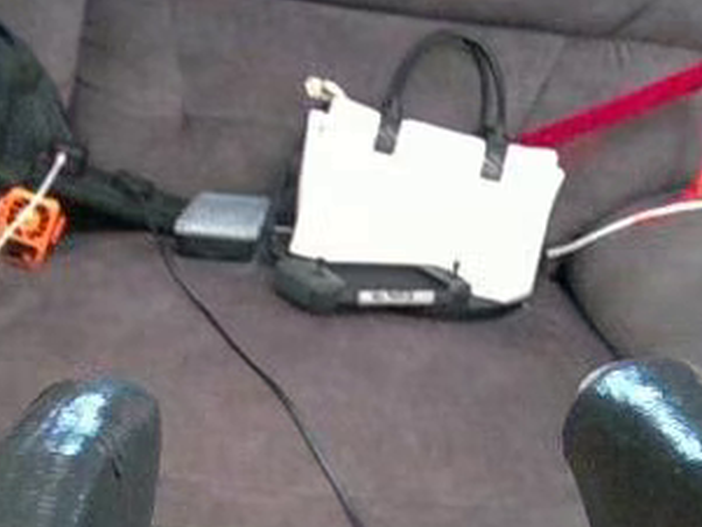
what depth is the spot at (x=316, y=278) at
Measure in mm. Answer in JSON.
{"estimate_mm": 925}

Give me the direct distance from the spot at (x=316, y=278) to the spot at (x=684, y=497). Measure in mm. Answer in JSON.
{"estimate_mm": 850}

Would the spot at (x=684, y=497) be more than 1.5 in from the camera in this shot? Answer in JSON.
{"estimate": true}

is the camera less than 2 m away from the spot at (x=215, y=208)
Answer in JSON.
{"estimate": true}

